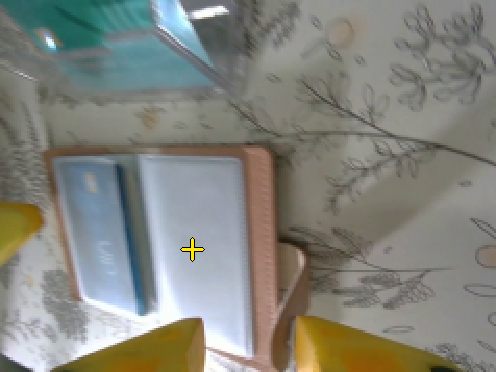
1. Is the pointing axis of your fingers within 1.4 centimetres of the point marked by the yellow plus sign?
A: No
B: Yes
A
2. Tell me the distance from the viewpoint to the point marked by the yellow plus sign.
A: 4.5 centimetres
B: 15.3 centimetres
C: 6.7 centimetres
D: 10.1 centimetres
B
